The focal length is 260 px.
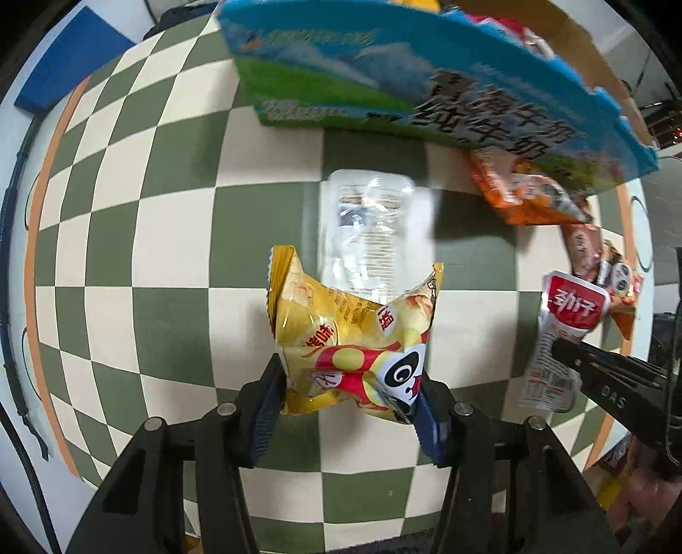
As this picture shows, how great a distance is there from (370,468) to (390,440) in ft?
0.12

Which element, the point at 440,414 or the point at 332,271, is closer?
the point at 440,414

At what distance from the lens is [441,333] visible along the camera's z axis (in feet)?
0.67

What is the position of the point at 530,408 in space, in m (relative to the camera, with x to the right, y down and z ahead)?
(0.201, 0.130, 0.205)

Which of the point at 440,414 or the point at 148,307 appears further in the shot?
the point at 148,307

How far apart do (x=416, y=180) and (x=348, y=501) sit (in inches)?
12.40

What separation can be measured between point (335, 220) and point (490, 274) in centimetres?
14.2

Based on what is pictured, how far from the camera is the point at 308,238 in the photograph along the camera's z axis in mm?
205

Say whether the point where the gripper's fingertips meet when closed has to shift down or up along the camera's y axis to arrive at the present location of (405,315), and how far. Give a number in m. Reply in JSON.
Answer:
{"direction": "up", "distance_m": 0.025}

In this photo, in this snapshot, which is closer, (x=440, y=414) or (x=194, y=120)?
(x=440, y=414)

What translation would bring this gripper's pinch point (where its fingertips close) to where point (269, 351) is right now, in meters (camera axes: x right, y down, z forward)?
(-0.060, 0.017, 0.073)

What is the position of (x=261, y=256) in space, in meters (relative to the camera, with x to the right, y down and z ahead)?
(-0.066, -0.026, 0.204)

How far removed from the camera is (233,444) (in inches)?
2.58

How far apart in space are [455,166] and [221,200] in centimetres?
21.4

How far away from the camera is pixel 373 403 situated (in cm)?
9.4

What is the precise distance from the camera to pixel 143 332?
203mm

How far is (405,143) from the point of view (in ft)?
0.67

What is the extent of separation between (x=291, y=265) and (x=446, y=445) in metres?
0.09

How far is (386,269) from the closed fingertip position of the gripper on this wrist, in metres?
0.10

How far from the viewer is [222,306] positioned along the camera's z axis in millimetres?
204

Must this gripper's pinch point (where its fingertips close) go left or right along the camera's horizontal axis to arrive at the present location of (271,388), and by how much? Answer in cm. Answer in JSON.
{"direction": "left", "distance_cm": 2.7}

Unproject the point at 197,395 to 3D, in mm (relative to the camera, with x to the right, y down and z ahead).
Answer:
(-136, 100, 202)

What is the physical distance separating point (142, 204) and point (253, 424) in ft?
0.86

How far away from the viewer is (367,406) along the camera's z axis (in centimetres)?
9.7

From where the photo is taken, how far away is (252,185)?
20.6 cm
